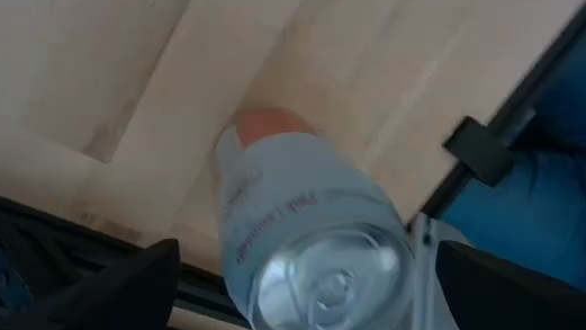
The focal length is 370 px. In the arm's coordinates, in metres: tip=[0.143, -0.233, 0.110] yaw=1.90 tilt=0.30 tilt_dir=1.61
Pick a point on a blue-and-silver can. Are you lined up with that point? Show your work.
Blue-and-silver can: at (298, 259)
Where the gripper would land: (315, 255)
Offset right in the image ≈ -0.004 m
Offset up in the image ≈ -0.001 m
Image right, in the arm's axes = (cos(yaw), sin(yaw)) = (cos(1.90), sin(1.90)) = (-0.323, 0.946)
Image up, in the arm's axes = (-sin(yaw), cos(yaw)) = (-0.946, -0.323)
Move = offset right · image right + offset up · image up = -0.004 · (-0.323, 0.946) + (-0.001) · (-0.946, -0.323) = (0.002, -0.003) m
Target = tip + move = (0.143, -0.233) + (0.002, -0.003) = (0.145, -0.236) m
Distance to move = √(0.002² + (-0.003)²) = 0.004 m
Lined up (within 0.02 m)? 0.004 < 0.02, so yes
